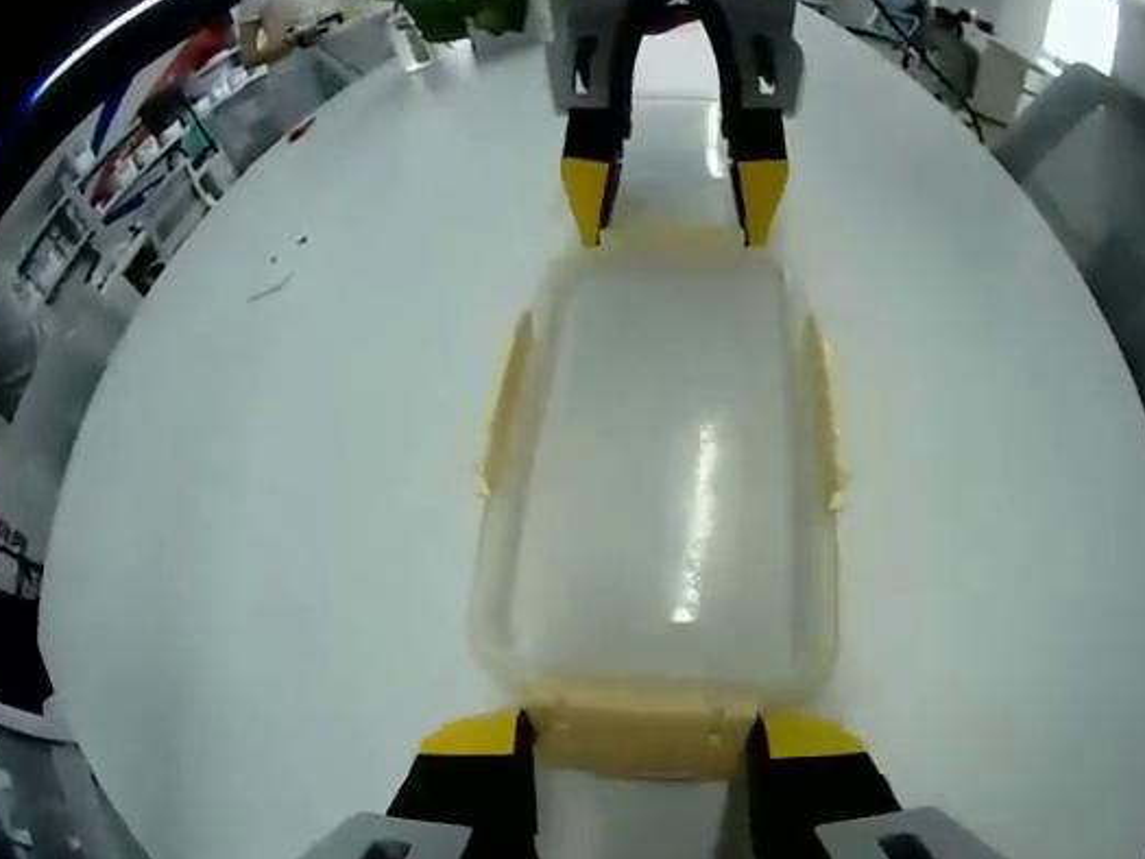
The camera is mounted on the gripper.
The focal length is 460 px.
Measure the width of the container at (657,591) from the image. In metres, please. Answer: Around 0.121 metres, I'd say.
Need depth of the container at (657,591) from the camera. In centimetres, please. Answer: It's roughly 14.2 centimetres from the lens.
